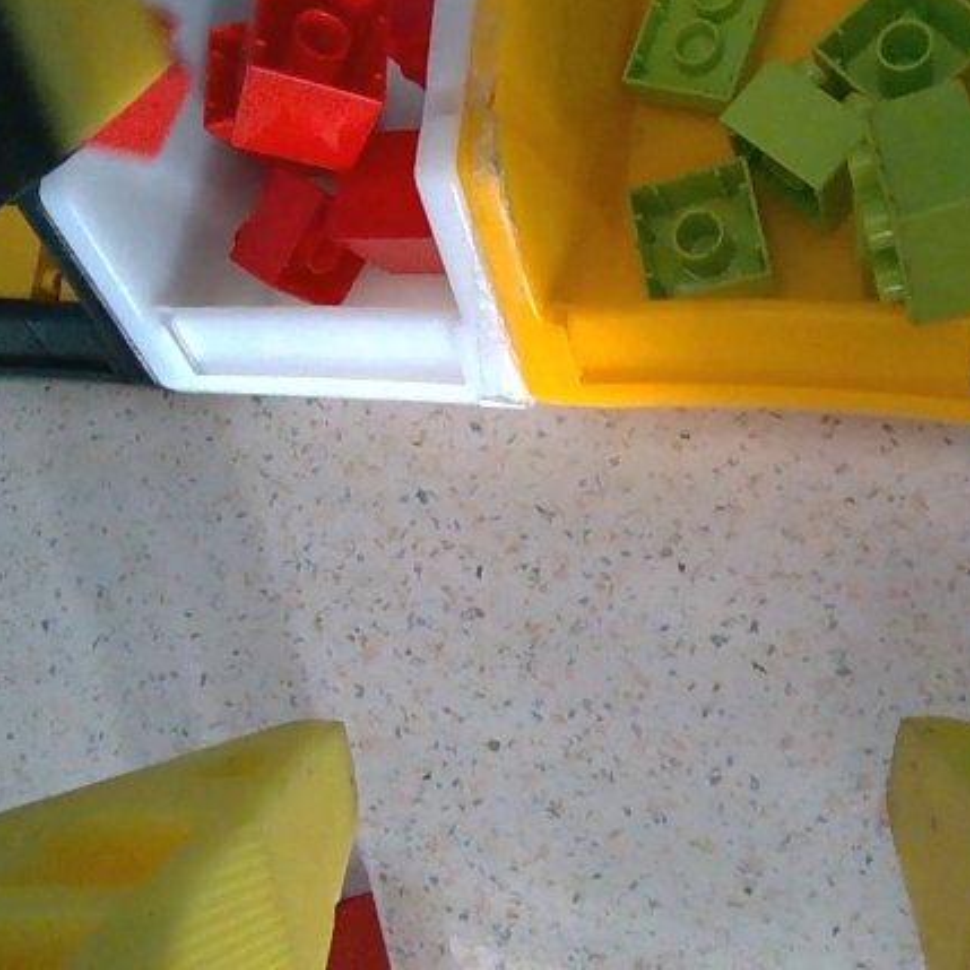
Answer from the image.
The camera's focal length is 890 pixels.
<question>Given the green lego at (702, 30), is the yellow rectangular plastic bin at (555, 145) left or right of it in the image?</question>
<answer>Left</answer>
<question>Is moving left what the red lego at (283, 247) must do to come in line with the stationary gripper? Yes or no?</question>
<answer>No</answer>
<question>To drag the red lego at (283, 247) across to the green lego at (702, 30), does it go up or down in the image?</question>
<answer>Up</answer>
